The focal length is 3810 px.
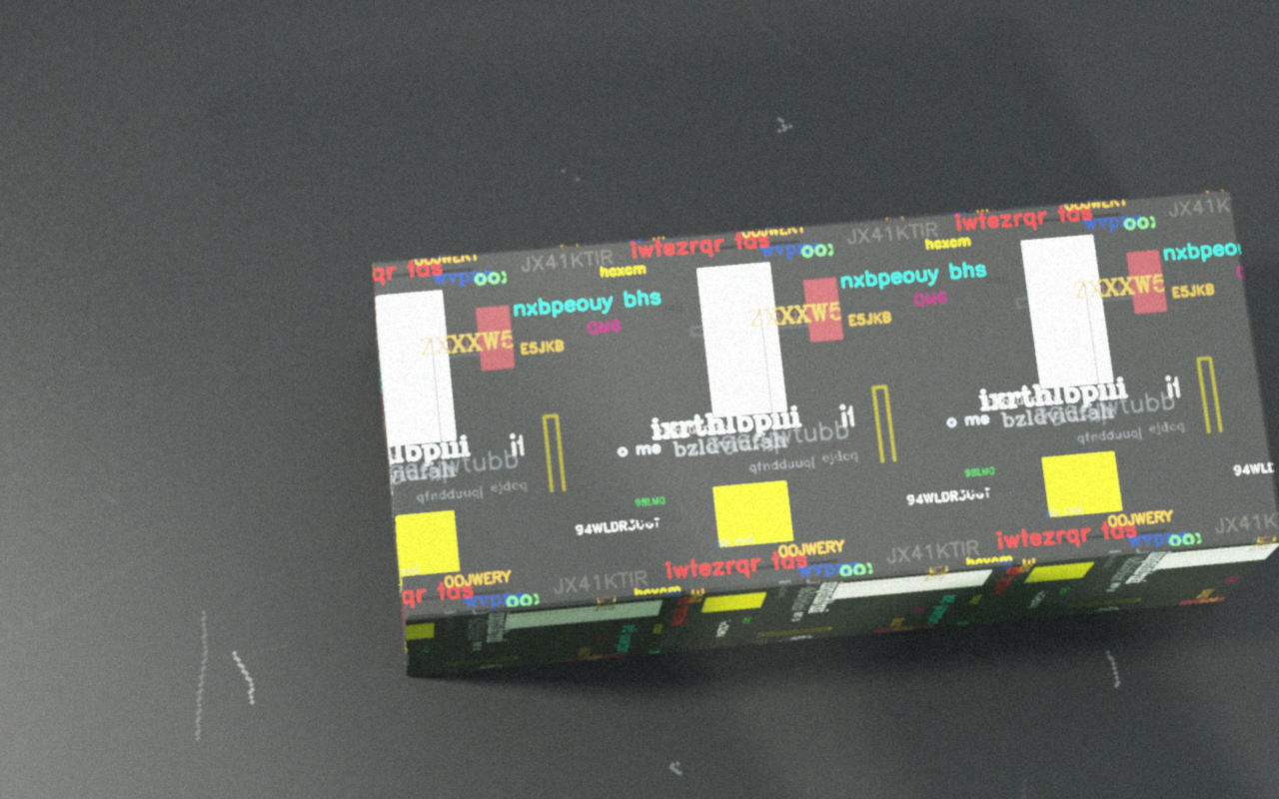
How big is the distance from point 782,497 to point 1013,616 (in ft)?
0.275

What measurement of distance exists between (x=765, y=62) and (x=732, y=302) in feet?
0.333

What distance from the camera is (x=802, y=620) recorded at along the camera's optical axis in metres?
0.829

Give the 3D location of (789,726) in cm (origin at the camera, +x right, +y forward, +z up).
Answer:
(3.3, 84.7, -7.3)

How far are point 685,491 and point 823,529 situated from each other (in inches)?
1.17

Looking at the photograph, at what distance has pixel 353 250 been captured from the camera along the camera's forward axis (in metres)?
0.869

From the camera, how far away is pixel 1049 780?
84.7 centimetres

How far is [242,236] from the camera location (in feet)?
2.848

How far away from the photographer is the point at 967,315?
2.641ft

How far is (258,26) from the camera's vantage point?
881 mm

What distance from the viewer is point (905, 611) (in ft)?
2.727

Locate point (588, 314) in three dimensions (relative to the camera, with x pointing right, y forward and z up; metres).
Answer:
(-0.011, 0.800, 0.018)

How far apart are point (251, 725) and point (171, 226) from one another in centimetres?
11.7

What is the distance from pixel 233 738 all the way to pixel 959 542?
0.554 feet

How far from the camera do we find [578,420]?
0.795 m

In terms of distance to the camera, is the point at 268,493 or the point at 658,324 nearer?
the point at 658,324

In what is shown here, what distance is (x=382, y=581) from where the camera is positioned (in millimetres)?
850

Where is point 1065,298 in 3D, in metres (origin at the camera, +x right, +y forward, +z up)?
(0.090, 0.807, 0.021)

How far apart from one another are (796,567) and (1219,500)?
9.0cm

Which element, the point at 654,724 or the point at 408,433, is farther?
the point at 654,724
